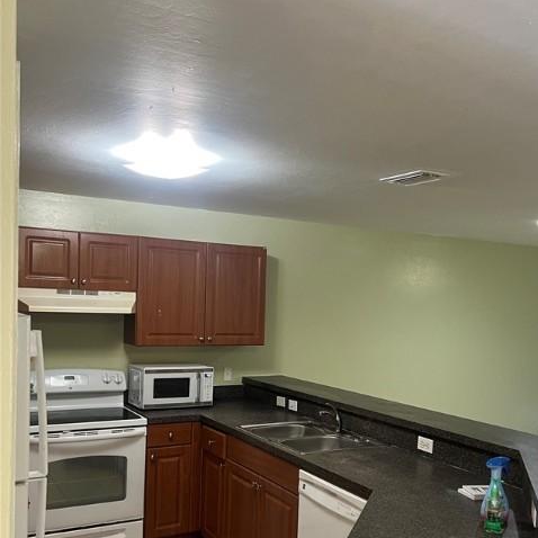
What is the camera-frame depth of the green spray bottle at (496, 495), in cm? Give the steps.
Edge pixels: (494, 456), (494, 534)
Physical size parallel to the image plane ~ 26.3 cm
Apparent size = 534 - 456 = 78 px
Focal length ~ 630 px
Distance = focal length * physical size / apparent size = 630 * 26.3 / 78 = 212.4 cm
